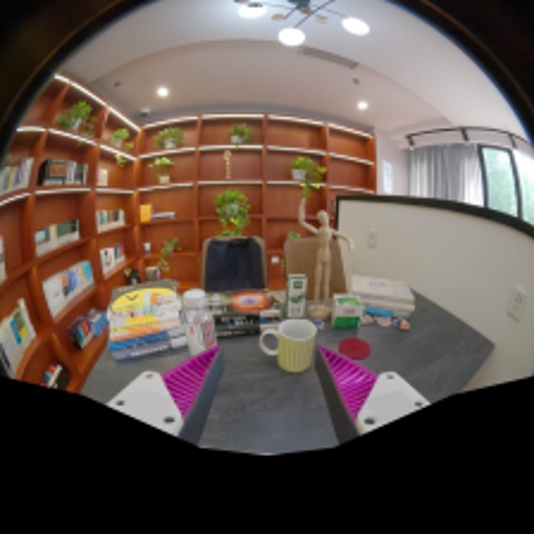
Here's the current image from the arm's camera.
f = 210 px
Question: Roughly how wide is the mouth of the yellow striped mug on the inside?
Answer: about 7 cm

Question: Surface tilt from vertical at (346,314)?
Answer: about 0 degrees

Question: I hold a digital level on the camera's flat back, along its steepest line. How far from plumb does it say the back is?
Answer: about 17 degrees

